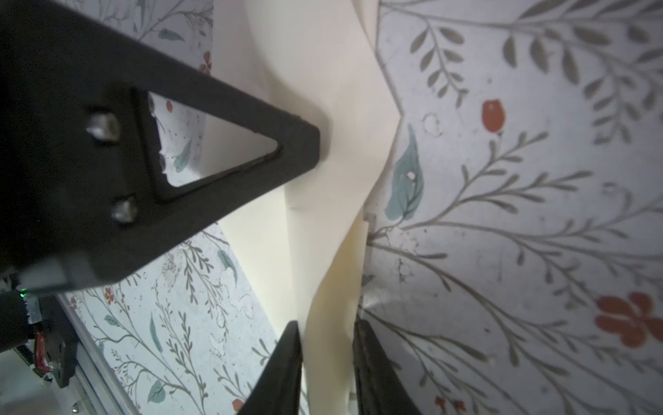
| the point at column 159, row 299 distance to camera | 0.171 m |
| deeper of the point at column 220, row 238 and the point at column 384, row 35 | the point at column 220, row 238 |
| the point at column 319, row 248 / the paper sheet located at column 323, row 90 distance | 0.062 m |
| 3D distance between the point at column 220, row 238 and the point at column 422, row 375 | 0.117 m |
